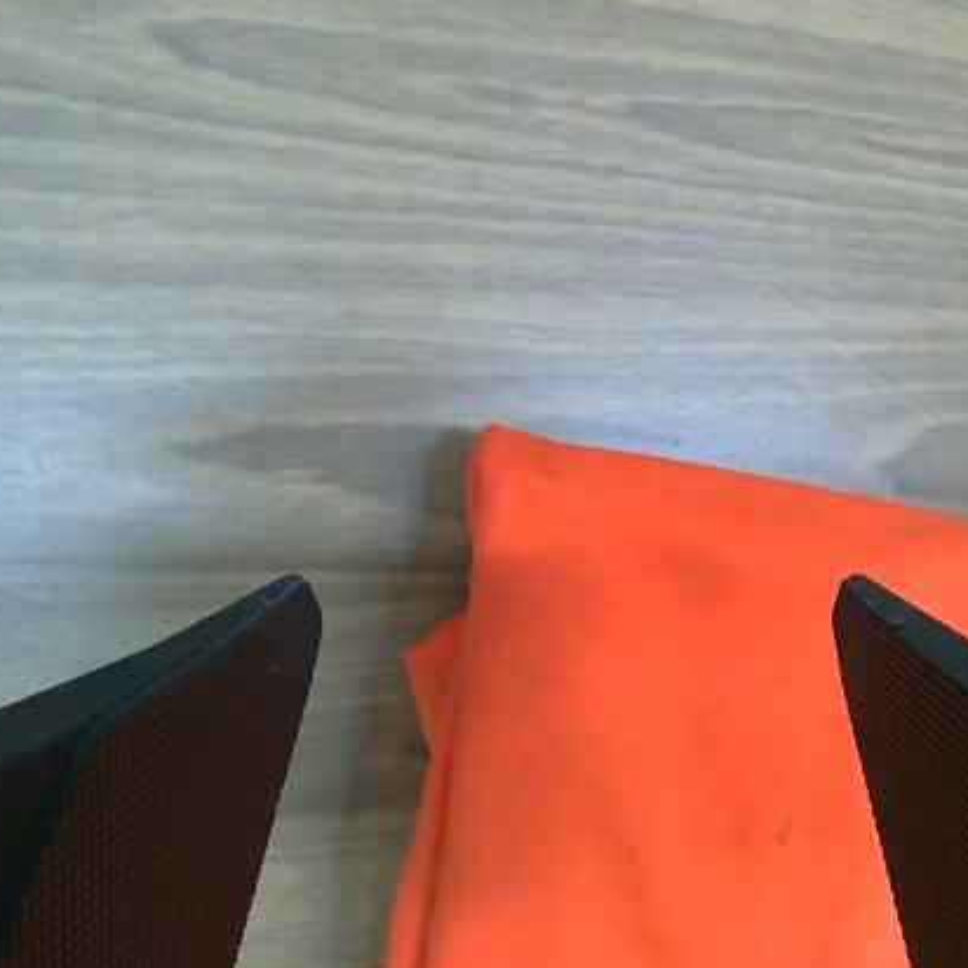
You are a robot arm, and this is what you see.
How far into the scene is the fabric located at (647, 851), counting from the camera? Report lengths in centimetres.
~20.6 centimeters
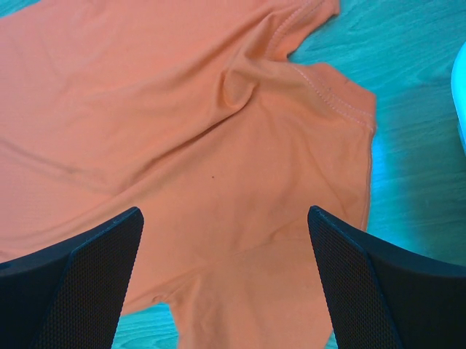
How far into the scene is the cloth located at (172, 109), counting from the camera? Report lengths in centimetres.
~31.3 centimeters
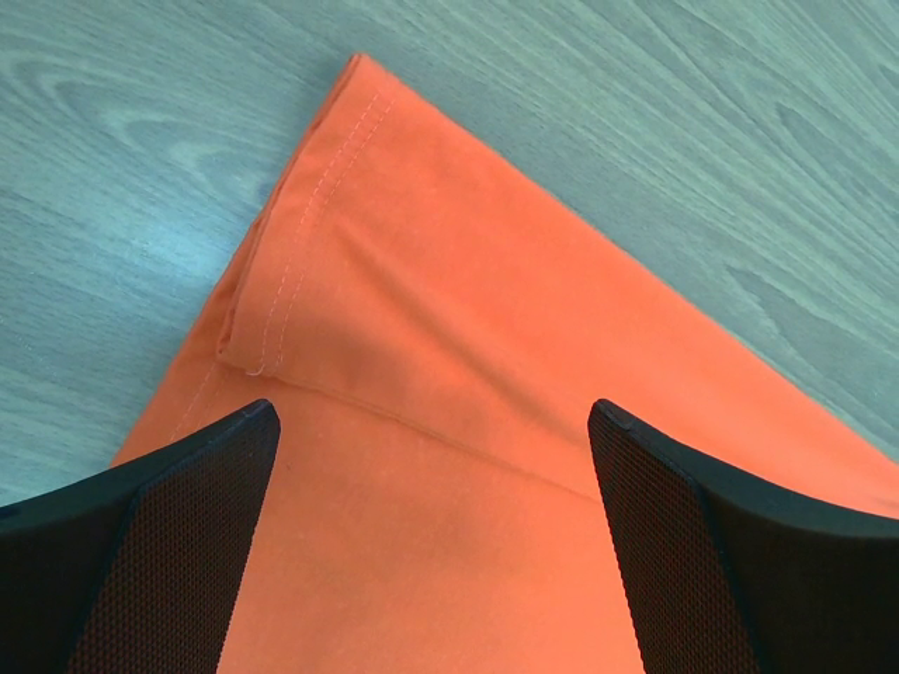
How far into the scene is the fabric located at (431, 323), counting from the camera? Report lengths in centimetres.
~22.2 centimeters
